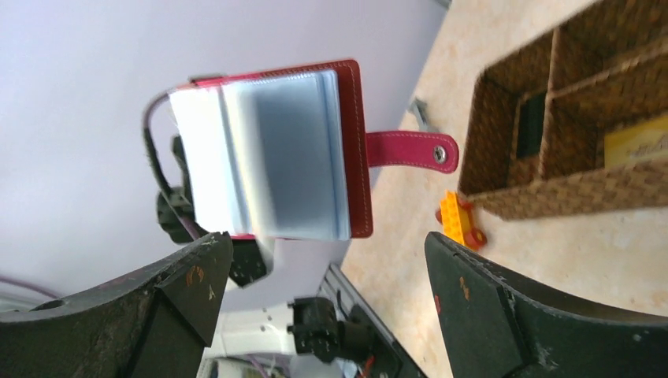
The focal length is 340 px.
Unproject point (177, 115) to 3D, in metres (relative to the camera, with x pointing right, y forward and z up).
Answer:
(-0.102, 0.222, 0.050)

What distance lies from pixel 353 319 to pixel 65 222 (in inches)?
24.72

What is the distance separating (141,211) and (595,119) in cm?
80.3

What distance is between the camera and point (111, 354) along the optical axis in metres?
0.07

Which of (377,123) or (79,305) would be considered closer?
(79,305)

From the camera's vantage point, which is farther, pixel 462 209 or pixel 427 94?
pixel 427 94

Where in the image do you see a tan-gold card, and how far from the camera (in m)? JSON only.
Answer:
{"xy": [638, 142], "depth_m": 0.317}

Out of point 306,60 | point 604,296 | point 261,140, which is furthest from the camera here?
point 306,60

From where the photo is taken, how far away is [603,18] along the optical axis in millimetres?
340

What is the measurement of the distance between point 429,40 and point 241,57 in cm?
47.1

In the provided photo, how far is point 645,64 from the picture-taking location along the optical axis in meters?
0.27

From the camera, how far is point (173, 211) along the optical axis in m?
0.37

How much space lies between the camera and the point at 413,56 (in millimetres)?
856

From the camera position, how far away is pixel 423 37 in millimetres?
856

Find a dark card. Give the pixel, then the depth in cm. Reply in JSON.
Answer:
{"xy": [532, 125], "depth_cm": 43.8}

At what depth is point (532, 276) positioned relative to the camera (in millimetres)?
369

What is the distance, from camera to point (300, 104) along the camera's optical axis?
18.6 centimetres

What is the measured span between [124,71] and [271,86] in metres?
0.67

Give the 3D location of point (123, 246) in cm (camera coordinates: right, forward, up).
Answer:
(-46.3, 74.1, -12.2)
